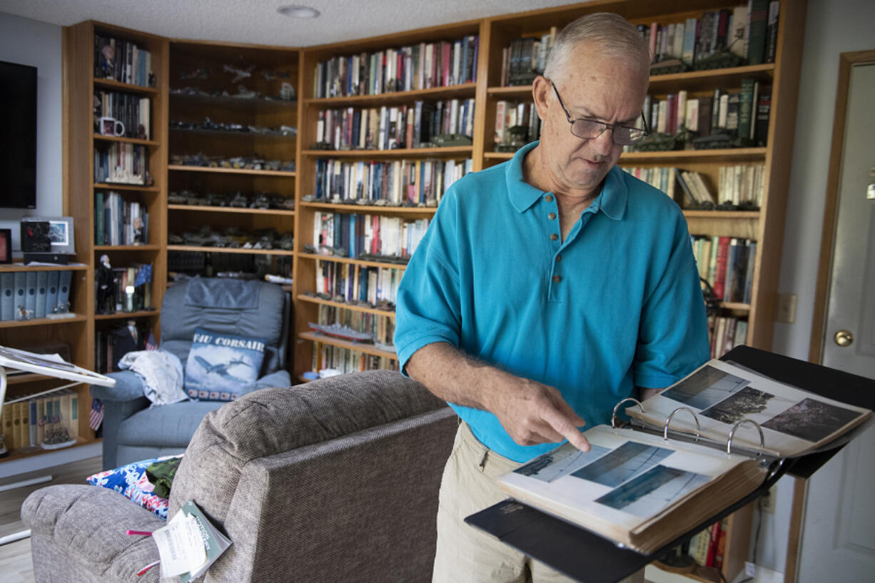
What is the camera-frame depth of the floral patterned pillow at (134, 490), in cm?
186.9
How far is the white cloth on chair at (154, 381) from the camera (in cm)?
325.6
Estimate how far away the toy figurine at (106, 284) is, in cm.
377.5
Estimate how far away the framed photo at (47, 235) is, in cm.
360.5
